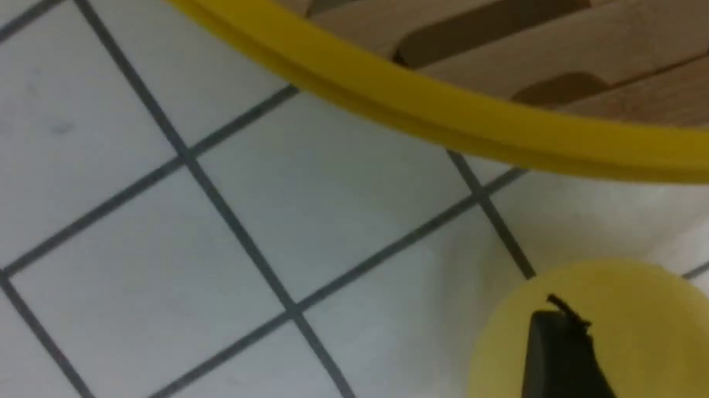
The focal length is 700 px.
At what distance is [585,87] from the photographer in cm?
12.7

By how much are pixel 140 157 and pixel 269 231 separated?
0.03 metres

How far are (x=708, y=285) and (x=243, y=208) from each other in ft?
0.34

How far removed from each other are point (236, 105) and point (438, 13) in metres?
0.05

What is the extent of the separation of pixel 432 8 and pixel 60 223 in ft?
0.29

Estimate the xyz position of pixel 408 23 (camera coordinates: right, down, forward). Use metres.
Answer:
(0.010, -0.032, 0.126)

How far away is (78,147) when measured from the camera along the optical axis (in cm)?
14.8

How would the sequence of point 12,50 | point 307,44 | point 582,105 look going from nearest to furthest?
point 307,44
point 582,105
point 12,50

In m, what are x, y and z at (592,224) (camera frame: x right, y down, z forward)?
(0.052, 0.006, 0.150)

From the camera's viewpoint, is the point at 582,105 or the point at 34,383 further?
the point at 34,383

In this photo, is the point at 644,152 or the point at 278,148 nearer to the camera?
the point at 644,152

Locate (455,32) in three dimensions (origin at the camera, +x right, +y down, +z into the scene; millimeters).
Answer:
(20, -32, 135)

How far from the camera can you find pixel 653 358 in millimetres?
120

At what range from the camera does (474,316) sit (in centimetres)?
15.3

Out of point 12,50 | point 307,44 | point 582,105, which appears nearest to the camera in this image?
point 307,44

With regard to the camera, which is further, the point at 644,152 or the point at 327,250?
the point at 327,250

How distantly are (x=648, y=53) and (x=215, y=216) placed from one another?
91 millimetres

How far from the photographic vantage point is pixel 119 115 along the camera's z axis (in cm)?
14.7

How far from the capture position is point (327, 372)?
15.4 centimetres

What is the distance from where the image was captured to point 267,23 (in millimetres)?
87

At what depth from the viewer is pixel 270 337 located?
15.3 cm

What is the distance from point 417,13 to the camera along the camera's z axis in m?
0.12
